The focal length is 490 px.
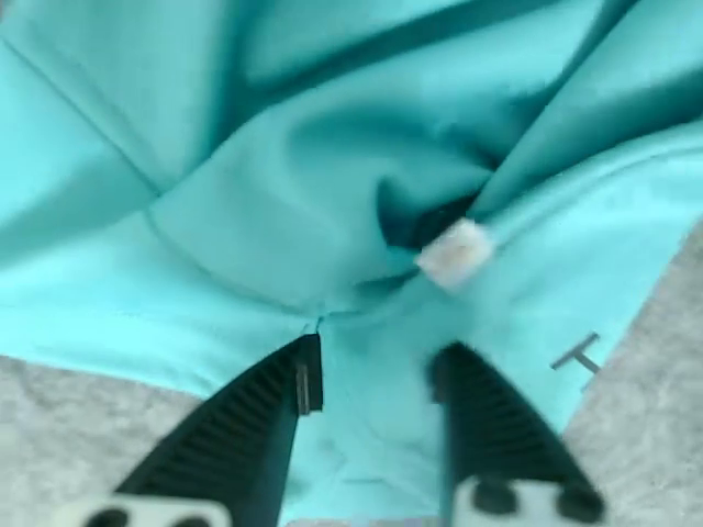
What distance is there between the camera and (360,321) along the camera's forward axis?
0.14m

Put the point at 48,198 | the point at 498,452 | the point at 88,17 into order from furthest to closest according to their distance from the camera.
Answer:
1. the point at 48,198
2. the point at 88,17
3. the point at 498,452

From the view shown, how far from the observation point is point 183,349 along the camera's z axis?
154 millimetres

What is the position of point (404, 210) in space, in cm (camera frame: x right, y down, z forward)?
(1.5, -1.4, 13.0)

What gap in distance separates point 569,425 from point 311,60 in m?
0.16

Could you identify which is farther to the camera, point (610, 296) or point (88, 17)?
point (610, 296)

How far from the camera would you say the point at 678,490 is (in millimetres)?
208

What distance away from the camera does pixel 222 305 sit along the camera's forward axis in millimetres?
145

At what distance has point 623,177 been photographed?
121 mm

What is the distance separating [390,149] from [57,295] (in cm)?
10.2

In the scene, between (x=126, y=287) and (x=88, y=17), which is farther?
(x=126, y=287)

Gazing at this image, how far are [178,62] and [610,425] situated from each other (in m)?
0.19

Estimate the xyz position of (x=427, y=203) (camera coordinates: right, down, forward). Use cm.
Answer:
(2.0, -1.6, 12.9)

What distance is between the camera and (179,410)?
18.0 cm

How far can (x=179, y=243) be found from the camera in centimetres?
13.5

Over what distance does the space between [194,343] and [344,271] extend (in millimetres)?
54

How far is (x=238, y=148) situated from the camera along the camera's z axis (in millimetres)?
120
